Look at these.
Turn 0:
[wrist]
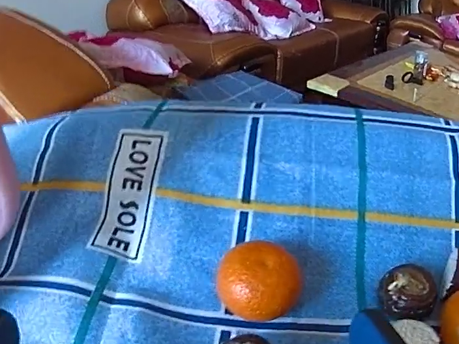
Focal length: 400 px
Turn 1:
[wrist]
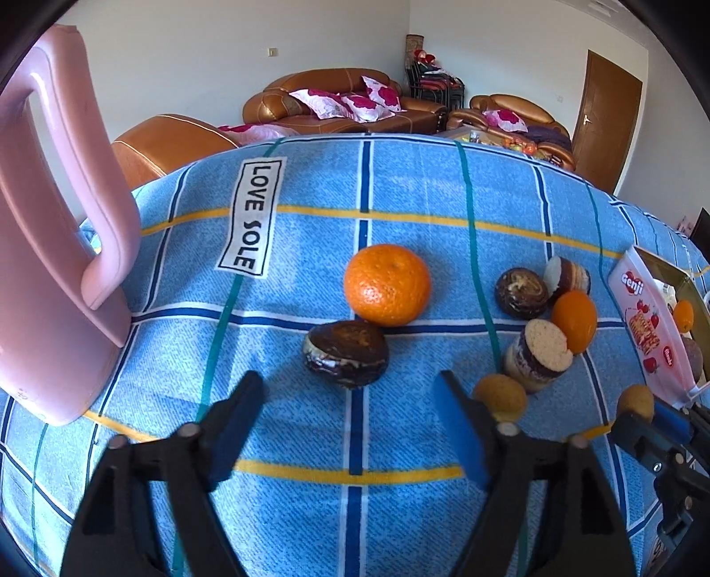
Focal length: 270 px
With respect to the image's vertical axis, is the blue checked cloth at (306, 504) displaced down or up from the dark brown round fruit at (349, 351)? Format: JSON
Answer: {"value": "down"}
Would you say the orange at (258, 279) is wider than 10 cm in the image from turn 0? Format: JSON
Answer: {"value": false}
